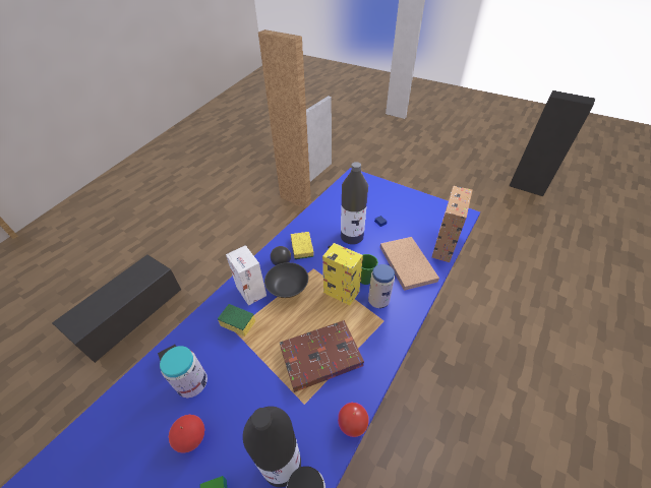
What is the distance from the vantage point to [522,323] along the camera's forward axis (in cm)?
200.3

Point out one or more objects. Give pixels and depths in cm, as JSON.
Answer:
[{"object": "box", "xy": [409, 263], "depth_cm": 114.5}, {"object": "bottle", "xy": [272, 444], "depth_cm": 55.7}]

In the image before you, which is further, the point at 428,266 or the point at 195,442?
the point at 428,266

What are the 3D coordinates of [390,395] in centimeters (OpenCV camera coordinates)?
(33.0, 77.6, 172.1)

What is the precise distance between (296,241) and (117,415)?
710 mm

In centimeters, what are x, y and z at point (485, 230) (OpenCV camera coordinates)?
(122.3, -10.5, 257.4)

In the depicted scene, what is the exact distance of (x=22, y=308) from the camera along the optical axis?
212.6cm

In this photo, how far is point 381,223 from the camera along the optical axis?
1.300 m

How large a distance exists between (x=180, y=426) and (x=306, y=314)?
0.433 m

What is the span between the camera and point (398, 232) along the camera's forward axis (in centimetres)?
128.7

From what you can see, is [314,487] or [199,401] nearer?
[314,487]

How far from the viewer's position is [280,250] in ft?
3.703

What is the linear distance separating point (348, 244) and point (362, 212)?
0.150 metres

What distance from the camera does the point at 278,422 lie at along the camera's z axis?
1.868 ft

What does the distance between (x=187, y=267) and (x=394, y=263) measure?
5.562 ft

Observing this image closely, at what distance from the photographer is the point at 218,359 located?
0.937 metres

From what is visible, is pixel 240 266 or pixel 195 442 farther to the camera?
pixel 240 266

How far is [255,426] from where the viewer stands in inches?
20.88
